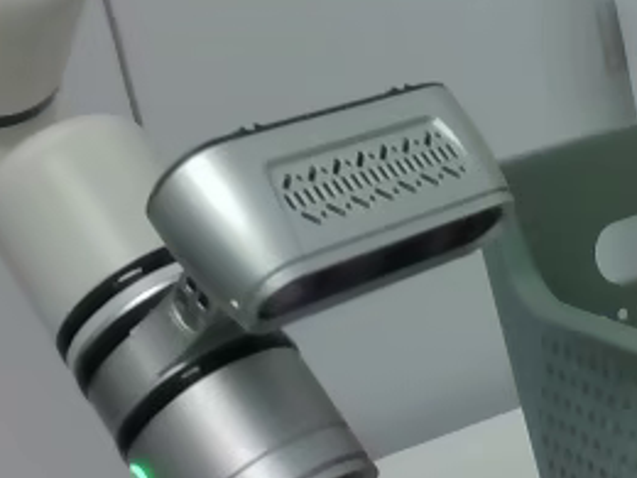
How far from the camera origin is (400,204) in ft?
1.40

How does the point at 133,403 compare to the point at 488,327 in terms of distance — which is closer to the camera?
the point at 133,403

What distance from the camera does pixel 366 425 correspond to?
91.2 cm

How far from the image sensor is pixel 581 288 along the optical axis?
0.60 m

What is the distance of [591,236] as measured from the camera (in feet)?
1.96

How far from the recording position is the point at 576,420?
505 mm

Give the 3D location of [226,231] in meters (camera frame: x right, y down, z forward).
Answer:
(-0.025, -0.002, 0.415)

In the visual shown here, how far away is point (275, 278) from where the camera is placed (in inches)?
15.95

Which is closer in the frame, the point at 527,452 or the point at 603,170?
the point at 603,170

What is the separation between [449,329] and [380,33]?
188 mm

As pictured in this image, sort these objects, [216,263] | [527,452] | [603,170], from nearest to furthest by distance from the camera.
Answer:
[216,263] < [603,170] < [527,452]

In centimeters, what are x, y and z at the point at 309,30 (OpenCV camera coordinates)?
(-0.5, -12.2, 86.8)

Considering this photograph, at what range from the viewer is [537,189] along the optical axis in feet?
1.91

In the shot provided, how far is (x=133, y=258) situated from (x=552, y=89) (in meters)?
0.48

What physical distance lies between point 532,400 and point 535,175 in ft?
0.31

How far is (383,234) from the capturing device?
419 mm

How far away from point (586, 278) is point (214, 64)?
0.33 metres

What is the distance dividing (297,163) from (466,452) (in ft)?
1.55

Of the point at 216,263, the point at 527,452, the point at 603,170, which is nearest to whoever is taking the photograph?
the point at 216,263

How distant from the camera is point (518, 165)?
22.78 inches

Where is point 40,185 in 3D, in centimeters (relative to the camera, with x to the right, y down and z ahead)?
(-9.3, -1.8, 51.2)

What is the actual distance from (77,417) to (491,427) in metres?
0.24

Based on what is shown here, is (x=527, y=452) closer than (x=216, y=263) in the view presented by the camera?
No
